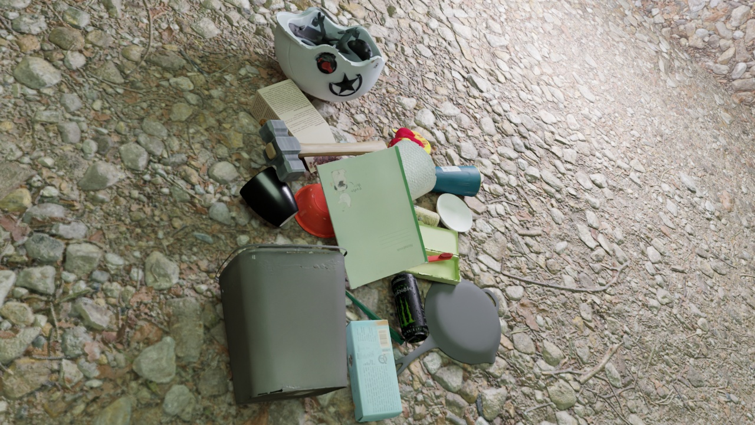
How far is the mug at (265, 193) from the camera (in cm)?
107.1
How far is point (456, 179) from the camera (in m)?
1.272
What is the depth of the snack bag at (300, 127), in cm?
118.0
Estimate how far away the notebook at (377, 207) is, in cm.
108.8
